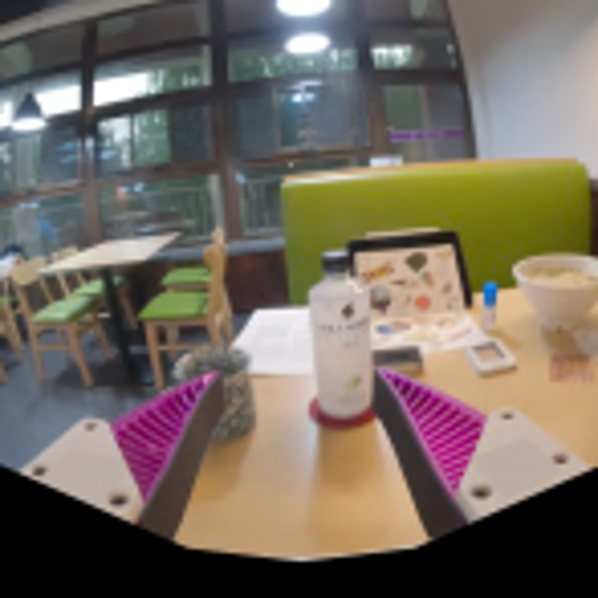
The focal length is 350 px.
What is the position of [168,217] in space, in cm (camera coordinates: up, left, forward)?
(61.4, 103.5, 262.8)

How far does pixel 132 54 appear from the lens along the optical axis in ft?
6.96

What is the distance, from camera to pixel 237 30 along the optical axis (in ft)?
6.91

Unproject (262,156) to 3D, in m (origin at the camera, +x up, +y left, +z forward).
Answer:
(1.033, 0.274, 2.448)

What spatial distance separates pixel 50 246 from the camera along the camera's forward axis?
2.59 meters

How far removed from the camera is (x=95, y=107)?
2.25 m

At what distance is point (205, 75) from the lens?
7.310 ft

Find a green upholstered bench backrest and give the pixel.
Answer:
[437, 201]

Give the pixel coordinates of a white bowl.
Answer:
[563, 290]

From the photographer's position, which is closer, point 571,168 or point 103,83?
point 571,168

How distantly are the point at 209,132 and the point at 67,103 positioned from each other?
4.535 feet

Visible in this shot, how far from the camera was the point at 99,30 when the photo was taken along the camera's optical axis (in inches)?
78.40

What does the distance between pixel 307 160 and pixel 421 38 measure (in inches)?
53.06

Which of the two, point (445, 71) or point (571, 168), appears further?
point (445, 71)

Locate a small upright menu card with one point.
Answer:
(408, 278)

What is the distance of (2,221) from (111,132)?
4.989 ft

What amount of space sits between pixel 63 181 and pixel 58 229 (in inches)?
16.91

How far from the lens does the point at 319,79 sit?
2.24m

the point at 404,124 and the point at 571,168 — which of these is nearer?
the point at 571,168

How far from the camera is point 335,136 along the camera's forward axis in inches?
94.03
